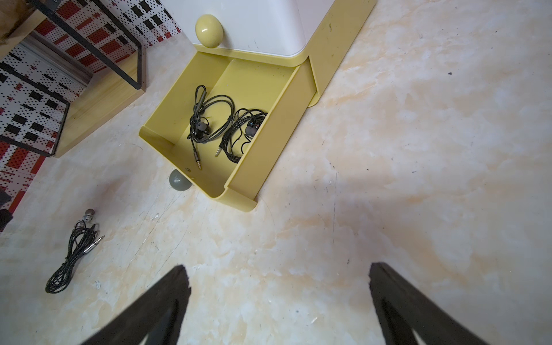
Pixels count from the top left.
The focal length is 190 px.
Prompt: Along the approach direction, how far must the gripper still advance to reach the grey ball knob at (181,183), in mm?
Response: roughly 150 millimetres

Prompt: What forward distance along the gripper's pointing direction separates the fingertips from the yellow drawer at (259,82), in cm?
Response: roughly 26.8 centimetres

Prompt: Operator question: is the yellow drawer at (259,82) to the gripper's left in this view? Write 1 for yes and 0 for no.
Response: 1

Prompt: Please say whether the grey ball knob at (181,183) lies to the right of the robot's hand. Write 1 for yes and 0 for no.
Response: 0

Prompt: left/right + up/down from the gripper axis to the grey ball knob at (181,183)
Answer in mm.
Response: 126 millimetres left / 38 millimetres down

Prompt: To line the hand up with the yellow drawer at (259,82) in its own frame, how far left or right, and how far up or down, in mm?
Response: 32 millimetres left / 67 millimetres up

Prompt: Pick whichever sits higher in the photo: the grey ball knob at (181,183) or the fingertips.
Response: the grey ball knob at (181,183)

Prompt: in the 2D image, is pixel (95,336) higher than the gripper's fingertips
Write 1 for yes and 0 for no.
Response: 0

